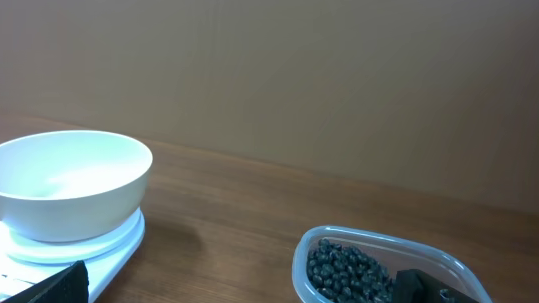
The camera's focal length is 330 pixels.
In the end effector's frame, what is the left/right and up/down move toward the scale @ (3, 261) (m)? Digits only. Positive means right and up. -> -0.23, -0.14
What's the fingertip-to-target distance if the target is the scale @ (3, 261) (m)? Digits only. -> 0.31
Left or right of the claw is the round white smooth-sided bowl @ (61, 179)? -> left
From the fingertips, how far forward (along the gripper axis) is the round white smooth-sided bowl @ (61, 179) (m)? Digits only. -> 0.28
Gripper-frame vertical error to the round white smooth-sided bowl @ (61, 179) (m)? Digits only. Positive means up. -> -0.11
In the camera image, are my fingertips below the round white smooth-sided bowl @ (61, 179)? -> yes
